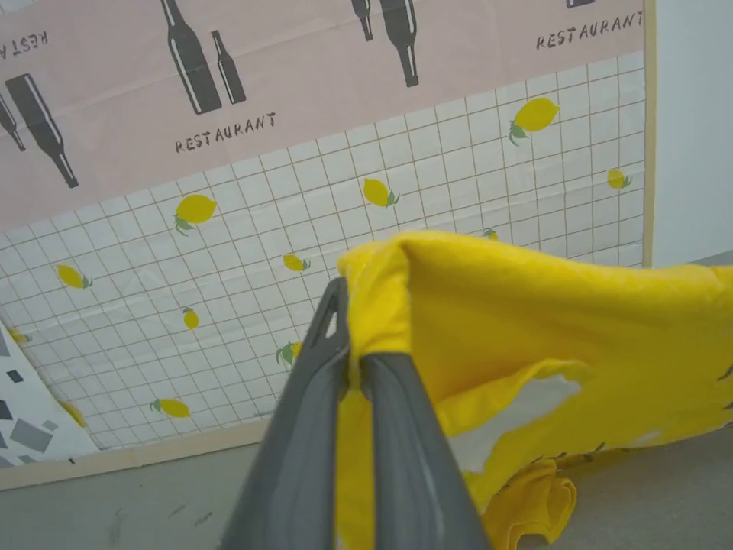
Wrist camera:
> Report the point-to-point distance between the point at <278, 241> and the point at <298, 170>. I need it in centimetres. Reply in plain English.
The point at <278, 241> and the point at <298, 170> sit about 12.8 cm from each other.
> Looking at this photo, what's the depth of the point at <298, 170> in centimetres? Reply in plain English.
By my estimate, the point at <298, 170> is 59.9 cm from the camera.
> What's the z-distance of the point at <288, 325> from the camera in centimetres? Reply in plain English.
Seen from the camera, the point at <288, 325> lies at a depth of 71.8 cm.
